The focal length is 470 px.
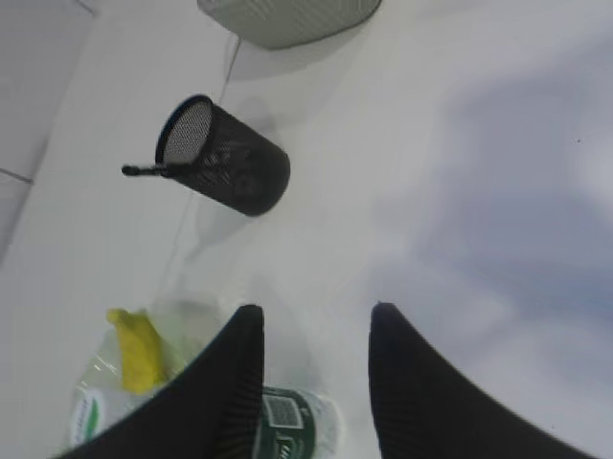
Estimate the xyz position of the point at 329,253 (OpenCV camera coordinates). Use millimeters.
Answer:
(19, 34, 402)

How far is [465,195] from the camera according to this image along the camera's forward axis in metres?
0.340

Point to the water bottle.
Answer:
[292, 421]

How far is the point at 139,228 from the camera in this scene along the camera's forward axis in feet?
2.041

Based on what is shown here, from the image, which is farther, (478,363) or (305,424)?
(305,424)

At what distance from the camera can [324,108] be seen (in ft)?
1.550

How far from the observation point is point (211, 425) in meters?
0.069

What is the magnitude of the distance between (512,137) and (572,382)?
0.164m

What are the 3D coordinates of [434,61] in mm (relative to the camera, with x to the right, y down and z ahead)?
(108, -129, 402)

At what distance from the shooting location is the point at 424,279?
0.338 m

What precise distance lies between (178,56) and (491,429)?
0.742m

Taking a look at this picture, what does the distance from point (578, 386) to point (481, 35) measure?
0.267m

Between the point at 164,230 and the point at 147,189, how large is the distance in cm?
9.3

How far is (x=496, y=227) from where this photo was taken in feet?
1.042

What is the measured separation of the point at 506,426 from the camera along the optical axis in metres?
0.068

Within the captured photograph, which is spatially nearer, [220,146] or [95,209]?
[220,146]

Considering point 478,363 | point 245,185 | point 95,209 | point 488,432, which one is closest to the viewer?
point 488,432

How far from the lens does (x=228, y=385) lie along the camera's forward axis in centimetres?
8.1
